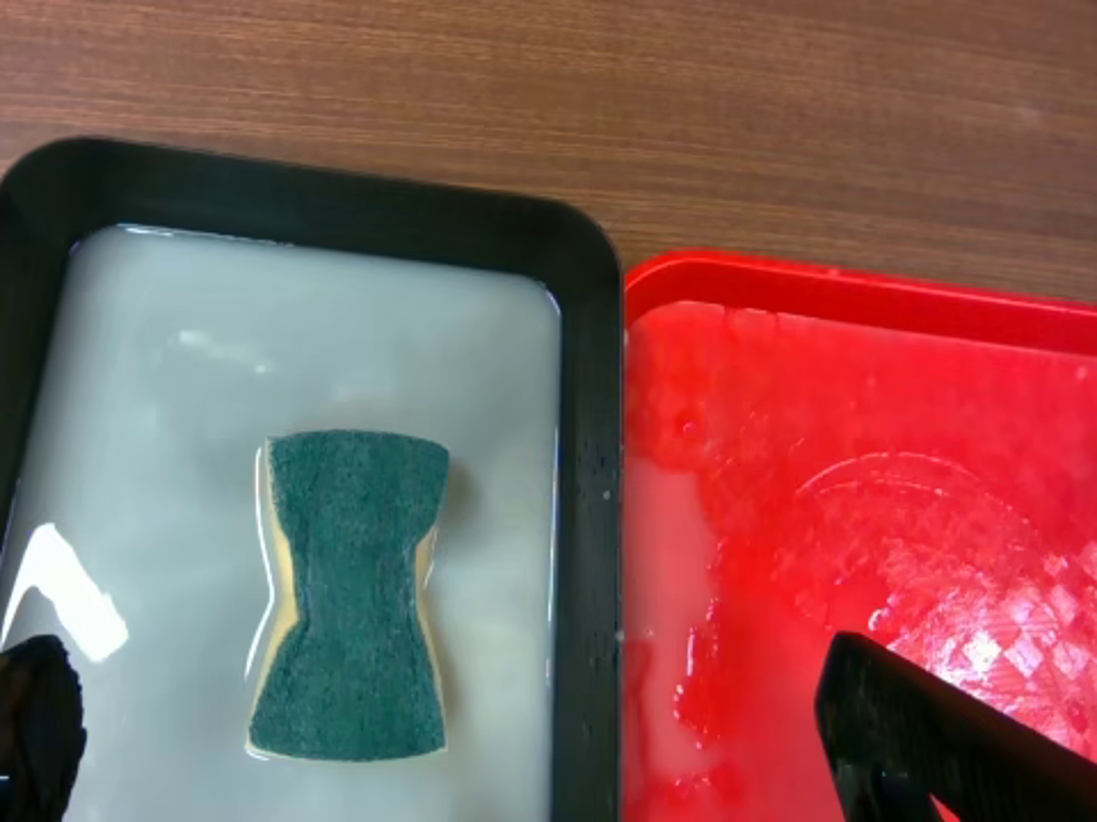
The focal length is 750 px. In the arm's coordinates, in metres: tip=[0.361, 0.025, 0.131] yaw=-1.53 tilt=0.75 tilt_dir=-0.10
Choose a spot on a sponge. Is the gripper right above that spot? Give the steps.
Sponge: at (348, 699)
Going straight down, the gripper lands at: (391, 651)
Error right in the picture ≈ -0.011 m
Error up in the picture ≈ -0.013 m
Picture right, in the arm's axes = (cos(yaw), sin(yaw)) = (cos(-1.53), sin(-1.53)) = (0.041, -0.999)
Picture up, in the arm's axes = (-sin(yaw), cos(yaw)) = (0.999, 0.041)
Move = error right · picture right + error up · picture up = -0.011 · (0.041, -0.999) + (-0.013) · (0.999, 0.041) = (-0.013, 0.010) m
New position = tip + move = (0.361, 0.025) + (-0.013, 0.010) = (0.348, 0.035) m
Distance to move = √((-0.013)² + 0.010²) = 0.016 m
Lined up (within 0.02 m)? 0.016 < 0.02, so yes
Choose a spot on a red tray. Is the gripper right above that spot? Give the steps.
Red tray: at (901, 437)
Going straight down, the gripper lands at: (391, 651)
Error right in the picture ≈ 0.190 m
Error up in the picture ≈ 0.075 m
Picture right, in the arm's axes = (cos(yaw), sin(yaw)) = (cos(-1.53), sin(-1.53)) = (0.041, -0.999)
Picture up, in the arm's axes = (-sin(yaw), cos(yaw)) = (0.999, 0.041)
Move = error right · picture right + error up · picture up = 0.190 · (0.041, -0.999) + 0.075 · (0.999, 0.041) = (0.083, -0.187) m
New position = tip + move = (0.361, 0.025) + (0.083, -0.187) = (0.444, -0.162) m
Distance to move = √(0.083² + (-0.187)²) = 0.205 m
Lined up (within 0.02 m)? 0.205 ≥ 0.02, so no
